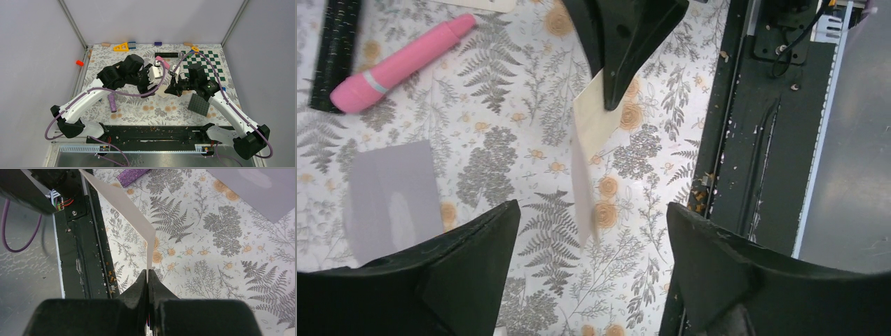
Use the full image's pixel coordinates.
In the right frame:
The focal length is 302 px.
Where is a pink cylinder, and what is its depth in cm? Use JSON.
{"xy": [402, 63], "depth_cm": 43.2}
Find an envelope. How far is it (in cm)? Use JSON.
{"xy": [392, 189], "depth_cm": 46.6}
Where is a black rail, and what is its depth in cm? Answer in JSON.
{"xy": [752, 140], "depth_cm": 41.7}
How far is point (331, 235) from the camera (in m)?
0.475
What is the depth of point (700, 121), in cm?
42.5
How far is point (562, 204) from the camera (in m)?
0.442
